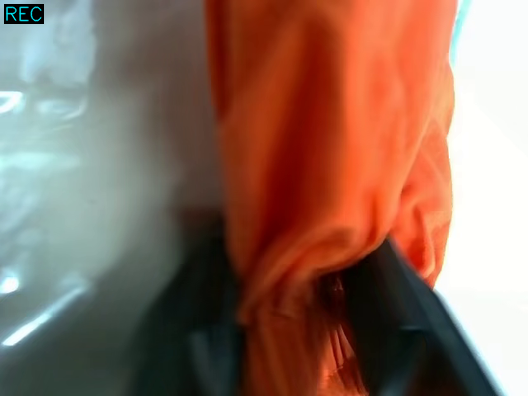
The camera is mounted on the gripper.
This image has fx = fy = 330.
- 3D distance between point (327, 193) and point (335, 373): 5cm
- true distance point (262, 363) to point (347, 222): 4cm
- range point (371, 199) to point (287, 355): 4cm
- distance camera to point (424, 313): 6cm
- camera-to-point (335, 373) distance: 8cm
